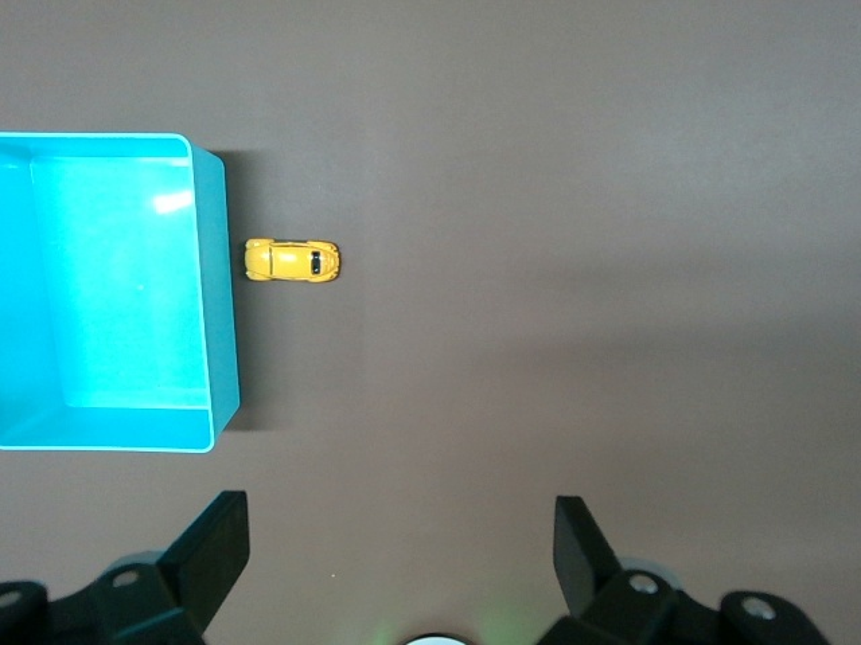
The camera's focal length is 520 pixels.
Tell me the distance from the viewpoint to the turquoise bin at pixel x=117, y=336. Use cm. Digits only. 62.4
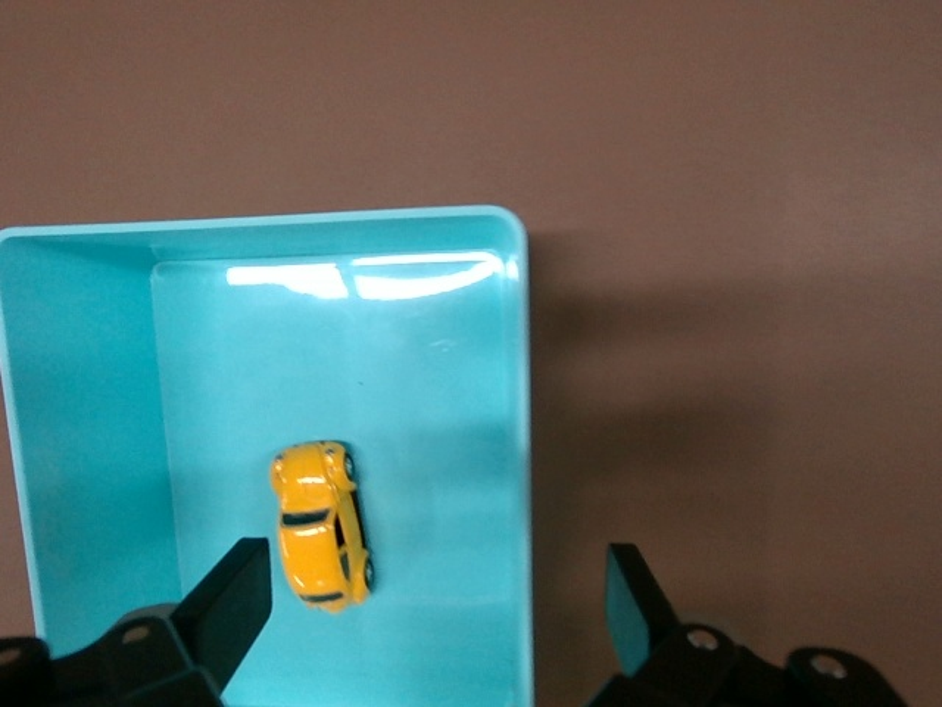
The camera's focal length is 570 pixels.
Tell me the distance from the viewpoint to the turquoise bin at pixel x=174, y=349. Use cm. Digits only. 35.9
